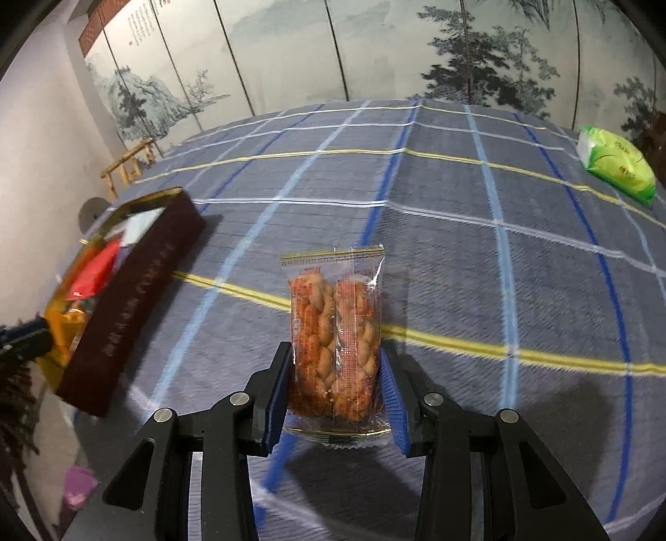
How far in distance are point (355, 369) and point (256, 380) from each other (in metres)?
0.04

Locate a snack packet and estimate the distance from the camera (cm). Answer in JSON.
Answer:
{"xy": [334, 333], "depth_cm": 11.6}

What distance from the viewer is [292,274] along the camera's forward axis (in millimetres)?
137

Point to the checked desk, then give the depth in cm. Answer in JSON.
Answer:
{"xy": [461, 232], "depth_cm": 17.8}

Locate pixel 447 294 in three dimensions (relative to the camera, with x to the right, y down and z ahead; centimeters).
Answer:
(6.9, 1.4, 14.7)

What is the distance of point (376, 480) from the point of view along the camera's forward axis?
0.09 metres

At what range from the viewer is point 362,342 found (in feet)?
0.37

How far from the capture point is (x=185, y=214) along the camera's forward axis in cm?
22.9

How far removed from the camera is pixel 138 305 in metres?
0.18

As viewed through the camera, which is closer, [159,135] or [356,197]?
[356,197]

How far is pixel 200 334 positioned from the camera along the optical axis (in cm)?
16.4

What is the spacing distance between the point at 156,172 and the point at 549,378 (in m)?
0.77

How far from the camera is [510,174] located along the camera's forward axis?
0.22 m

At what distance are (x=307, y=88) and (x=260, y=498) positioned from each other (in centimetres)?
124.7

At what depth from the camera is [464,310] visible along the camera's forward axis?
13.7 centimetres

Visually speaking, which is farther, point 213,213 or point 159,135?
point 159,135

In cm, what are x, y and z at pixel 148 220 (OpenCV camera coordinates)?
(-20.0, -5.7, 23.0)

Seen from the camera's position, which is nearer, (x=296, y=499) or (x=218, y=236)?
(x=296, y=499)

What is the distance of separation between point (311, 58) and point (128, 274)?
109.6 centimetres
